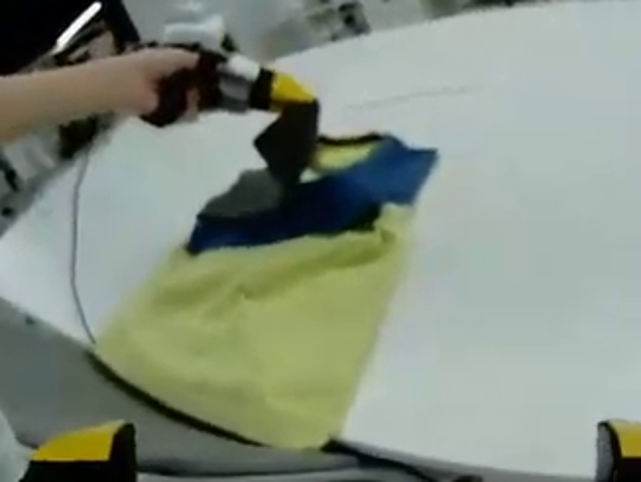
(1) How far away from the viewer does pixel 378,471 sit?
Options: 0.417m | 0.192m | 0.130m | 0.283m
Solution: 0.283m
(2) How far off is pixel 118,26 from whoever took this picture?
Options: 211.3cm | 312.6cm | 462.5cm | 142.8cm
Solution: 312.6cm
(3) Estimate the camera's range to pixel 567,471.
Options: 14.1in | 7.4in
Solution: 7.4in
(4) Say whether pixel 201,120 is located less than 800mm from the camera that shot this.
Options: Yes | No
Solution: No
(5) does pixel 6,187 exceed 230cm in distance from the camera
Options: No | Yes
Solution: Yes
